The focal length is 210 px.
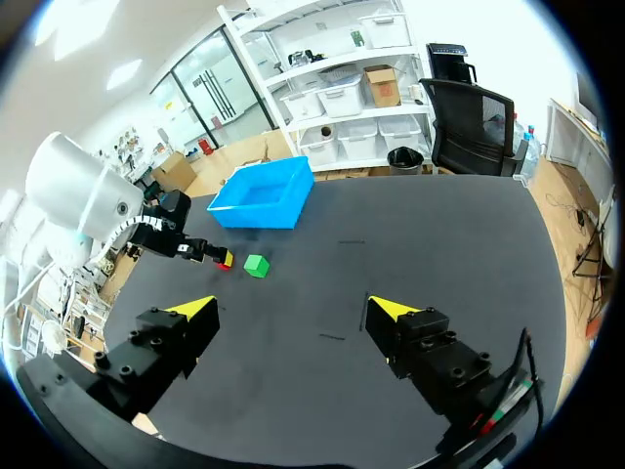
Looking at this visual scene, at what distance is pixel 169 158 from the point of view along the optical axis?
2946 mm

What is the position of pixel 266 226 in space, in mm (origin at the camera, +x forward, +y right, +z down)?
(443, -75, -4)

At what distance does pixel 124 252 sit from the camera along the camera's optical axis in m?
2.481

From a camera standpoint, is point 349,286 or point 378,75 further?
point 378,75

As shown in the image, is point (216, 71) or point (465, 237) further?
point (216, 71)

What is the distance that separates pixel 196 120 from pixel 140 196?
14.394 feet

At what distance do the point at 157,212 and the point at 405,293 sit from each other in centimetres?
37.8

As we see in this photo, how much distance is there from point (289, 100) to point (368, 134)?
625 mm

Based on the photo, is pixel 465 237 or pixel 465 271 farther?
pixel 465 237

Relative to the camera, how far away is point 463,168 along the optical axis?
745 mm

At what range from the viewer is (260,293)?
340mm

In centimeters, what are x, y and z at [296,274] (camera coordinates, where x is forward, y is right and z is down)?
(34.1, -0.7, 7.7)

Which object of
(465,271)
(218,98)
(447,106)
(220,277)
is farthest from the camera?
(218,98)

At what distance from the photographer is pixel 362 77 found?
115.0 cm

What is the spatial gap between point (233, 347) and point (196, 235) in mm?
370

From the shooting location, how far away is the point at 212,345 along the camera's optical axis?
295 mm

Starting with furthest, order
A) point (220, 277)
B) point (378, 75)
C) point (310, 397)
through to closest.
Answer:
point (378, 75), point (220, 277), point (310, 397)

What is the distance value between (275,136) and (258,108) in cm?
72.0

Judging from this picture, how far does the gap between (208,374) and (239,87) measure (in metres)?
3.864

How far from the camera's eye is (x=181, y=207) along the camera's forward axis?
292 millimetres

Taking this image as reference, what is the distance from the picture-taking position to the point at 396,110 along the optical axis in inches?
41.75

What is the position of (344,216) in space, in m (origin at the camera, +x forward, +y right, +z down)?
(0.388, 0.083, -0.022)

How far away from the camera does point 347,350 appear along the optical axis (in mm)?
228
